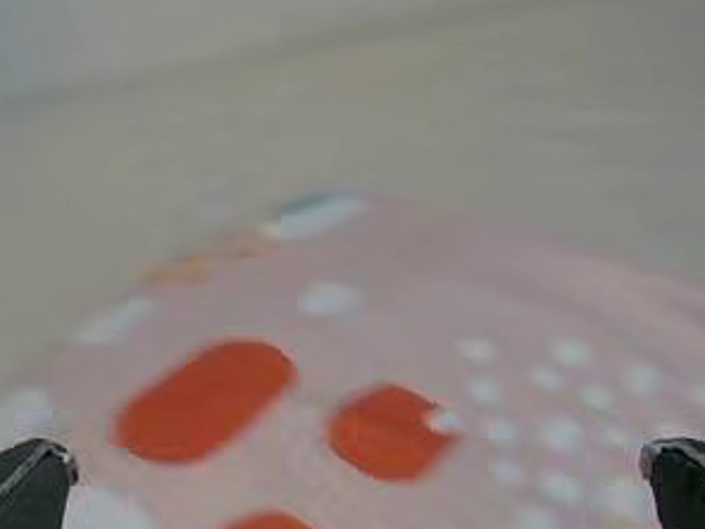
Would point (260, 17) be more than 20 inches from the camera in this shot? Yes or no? yes
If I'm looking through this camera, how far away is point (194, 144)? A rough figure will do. roughly 80 centimetres
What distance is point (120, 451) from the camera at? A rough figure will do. roughly 32 centimetres
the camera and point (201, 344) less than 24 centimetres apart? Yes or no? no
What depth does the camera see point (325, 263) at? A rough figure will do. roughly 42 centimetres
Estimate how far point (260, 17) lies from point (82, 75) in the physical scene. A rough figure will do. roughly 17 centimetres
